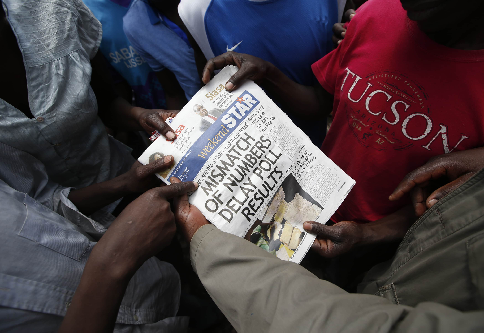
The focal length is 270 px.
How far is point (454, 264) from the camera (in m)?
0.374
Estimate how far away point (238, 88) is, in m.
0.577
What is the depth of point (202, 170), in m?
0.535
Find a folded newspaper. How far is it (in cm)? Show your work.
Location: (251, 167)
Edges: (183, 108), (324, 223)
Span in pixels = sqrt((324 - 183)^2 + (223 - 108)^2) = 182 px
Real span: about 37.0 cm
Distance = focal length * real span / span in pixels = 270 * 37.0 / 182 = 54.9 cm
